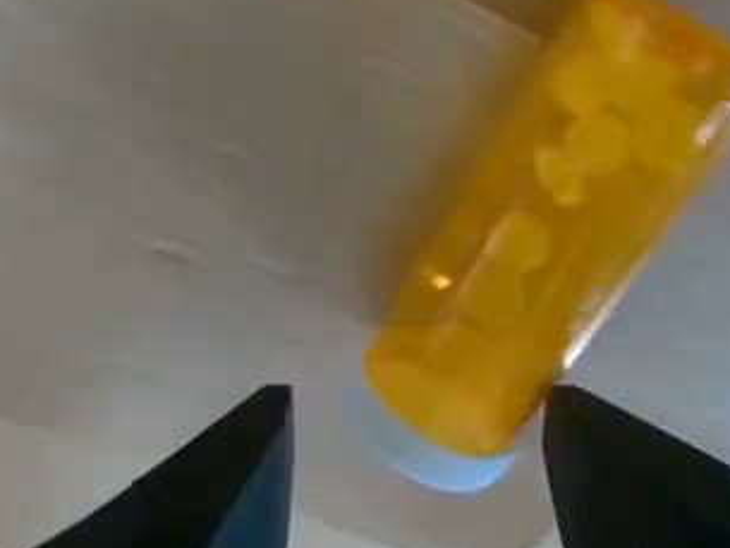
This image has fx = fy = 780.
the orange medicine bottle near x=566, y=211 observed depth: 94 millimeters.
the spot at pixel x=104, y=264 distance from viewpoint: 113 millimeters.
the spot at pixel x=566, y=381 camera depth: 121 millimeters.
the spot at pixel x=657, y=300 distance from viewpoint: 113 millimeters.
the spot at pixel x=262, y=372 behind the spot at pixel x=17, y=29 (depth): 28 millimeters.
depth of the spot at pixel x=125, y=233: 110 millimeters.
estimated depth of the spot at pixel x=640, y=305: 114 millimeters.
